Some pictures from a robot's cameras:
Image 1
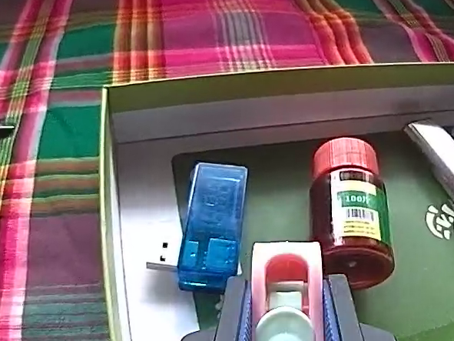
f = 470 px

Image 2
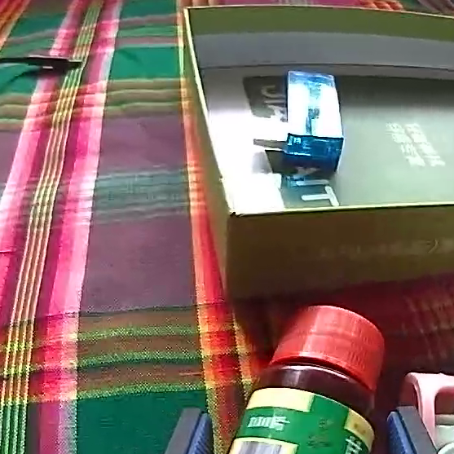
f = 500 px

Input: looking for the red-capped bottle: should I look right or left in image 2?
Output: right
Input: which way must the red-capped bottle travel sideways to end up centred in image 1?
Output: left
